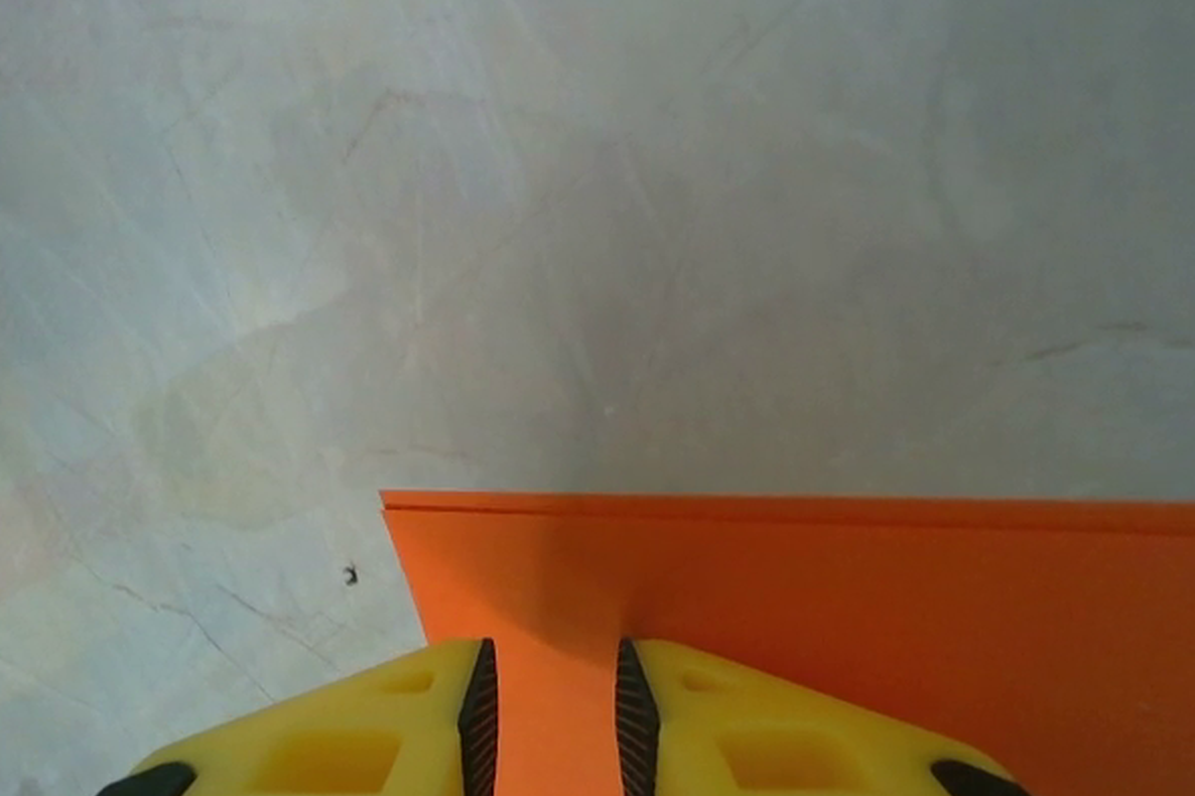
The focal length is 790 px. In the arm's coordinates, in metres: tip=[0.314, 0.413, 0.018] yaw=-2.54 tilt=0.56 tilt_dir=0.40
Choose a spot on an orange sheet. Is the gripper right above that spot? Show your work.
Orange sheet: at (1018, 629)
Where the gripper would land: (581, 652)
Offset right in the picture ~ 0.043 m
Offset up in the picture ~ 0.020 m
Picture right, in the arm's axes = (cos(yaw), sin(yaw)) = (cos(-2.54), sin(-2.54)) = (-0.824, -0.566)
Picture up, in the arm's axes = (-sin(yaw), cos(yaw)) = (0.566, -0.824)
Move = offset right * picture right + offset up * picture up = 0.043 * (-0.824, -0.566) + 0.020 * (0.566, -0.824) = (-0.024, -0.041) m
Target = tip + move = (0.314, 0.413) + (-0.024, -0.041) = (0.290, 0.372) m
Length of the move = sqrt((-0.024)**2 + (-0.041)**2) = 0.048 m
Lined up (within 0.02 m)? 0.048 >= 0.02, so no
